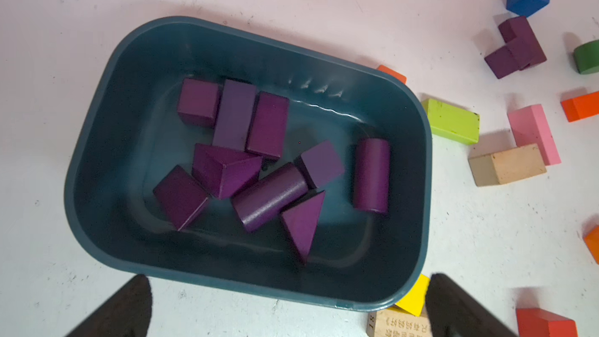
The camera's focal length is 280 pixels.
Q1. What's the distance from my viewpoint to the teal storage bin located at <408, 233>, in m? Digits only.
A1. 0.219

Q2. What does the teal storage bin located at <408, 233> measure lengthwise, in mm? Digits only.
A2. 243

